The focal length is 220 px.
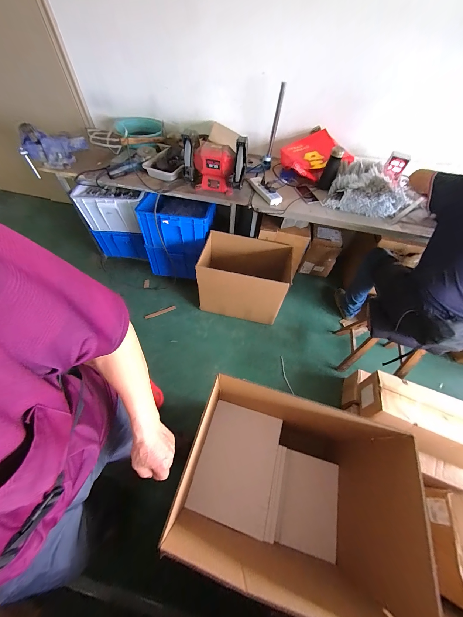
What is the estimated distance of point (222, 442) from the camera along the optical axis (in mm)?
1017

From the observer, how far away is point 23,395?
0.183 metres

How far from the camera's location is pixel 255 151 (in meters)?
1.331

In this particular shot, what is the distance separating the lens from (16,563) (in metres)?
0.268

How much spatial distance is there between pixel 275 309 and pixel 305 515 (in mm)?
1265

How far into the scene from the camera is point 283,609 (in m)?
0.435

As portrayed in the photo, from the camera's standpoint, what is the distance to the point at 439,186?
86.2cm

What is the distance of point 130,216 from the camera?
4.281 ft

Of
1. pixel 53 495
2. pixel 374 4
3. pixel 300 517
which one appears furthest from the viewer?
pixel 300 517

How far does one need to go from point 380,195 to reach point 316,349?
887 millimetres

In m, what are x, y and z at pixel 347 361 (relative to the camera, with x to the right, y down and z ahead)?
(0.663, 0.301, 1.254)

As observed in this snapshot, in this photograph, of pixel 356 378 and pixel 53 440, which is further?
pixel 356 378

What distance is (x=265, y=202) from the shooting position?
111.7 centimetres

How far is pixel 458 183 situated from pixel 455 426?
973 mm

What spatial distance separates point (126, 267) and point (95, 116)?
100.6 cm

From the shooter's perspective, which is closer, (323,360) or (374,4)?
(374,4)

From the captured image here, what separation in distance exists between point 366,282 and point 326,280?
0.315 meters

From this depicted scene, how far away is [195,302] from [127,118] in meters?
1.213

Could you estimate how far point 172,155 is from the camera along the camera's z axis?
1.241 meters

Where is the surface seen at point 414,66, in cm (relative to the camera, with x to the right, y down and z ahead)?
(76.4, -101.2, 91.4)

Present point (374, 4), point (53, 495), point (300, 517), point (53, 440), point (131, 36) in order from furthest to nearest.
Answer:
point (300, 517) > point (131, 36) > point (374, 4) > point (53, 495) > point (53, 440)

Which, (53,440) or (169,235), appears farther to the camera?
(169,235)

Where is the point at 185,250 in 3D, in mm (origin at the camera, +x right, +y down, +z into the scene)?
(-275, -350, 1318)
